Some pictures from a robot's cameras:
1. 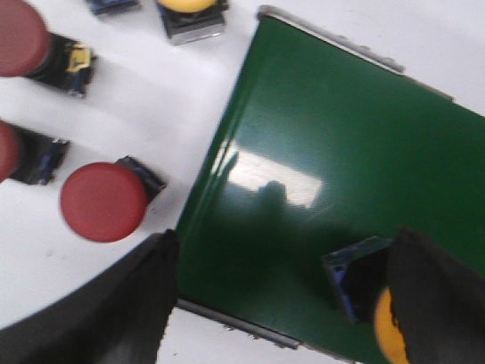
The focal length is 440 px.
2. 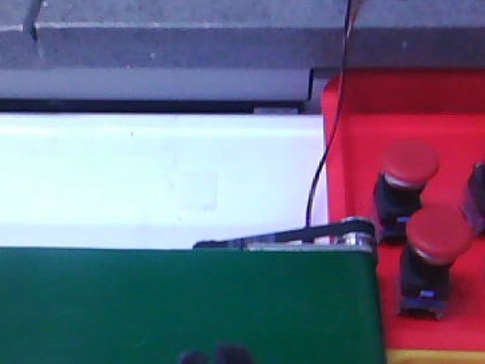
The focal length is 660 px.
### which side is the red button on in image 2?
right

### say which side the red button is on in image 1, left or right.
left

